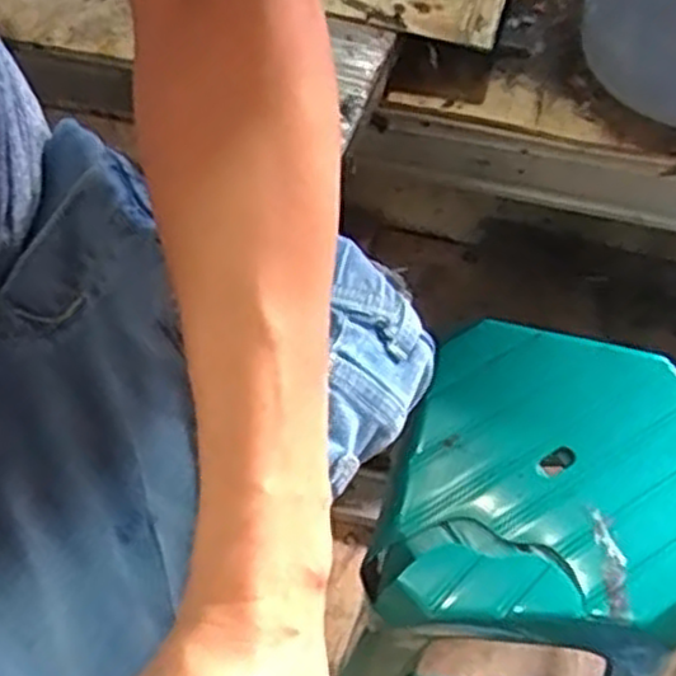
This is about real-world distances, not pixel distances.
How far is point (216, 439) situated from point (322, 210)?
0.099m

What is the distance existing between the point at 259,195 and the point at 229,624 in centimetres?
16.1

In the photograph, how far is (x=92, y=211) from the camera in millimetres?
435

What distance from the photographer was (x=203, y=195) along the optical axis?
0.352 m

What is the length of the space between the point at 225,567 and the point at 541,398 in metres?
0.588

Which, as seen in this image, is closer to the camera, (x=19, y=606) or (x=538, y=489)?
(x=19, y=606)

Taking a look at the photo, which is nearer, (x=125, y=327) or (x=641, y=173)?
(x=125, y=327)

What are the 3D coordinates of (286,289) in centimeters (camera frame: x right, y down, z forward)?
(-2.0, -1.9, 35.1)

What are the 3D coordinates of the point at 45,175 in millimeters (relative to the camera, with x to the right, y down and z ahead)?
(-144, -81, 454)

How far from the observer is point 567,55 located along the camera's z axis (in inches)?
24.05

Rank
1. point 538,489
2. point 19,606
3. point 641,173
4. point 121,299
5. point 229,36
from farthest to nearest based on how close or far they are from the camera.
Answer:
point 538,489
point 641,173
point 121,299
point 19,606
point 229,36

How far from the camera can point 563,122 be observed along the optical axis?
0.586 metres

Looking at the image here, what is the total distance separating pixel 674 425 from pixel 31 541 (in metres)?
0.643

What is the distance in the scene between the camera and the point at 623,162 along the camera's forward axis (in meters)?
0.586

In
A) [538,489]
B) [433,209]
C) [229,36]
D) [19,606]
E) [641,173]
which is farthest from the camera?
[433,209]

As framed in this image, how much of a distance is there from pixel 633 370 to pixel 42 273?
62.6 cm

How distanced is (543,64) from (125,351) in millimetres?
359

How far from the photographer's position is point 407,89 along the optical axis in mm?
598

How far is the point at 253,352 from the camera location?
0.352 meters

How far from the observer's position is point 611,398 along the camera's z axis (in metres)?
0.879

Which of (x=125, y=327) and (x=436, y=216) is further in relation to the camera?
(x=436, y=216)

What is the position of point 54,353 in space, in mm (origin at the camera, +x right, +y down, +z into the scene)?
(-131, 7, 434)

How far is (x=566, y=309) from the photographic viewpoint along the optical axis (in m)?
1.381
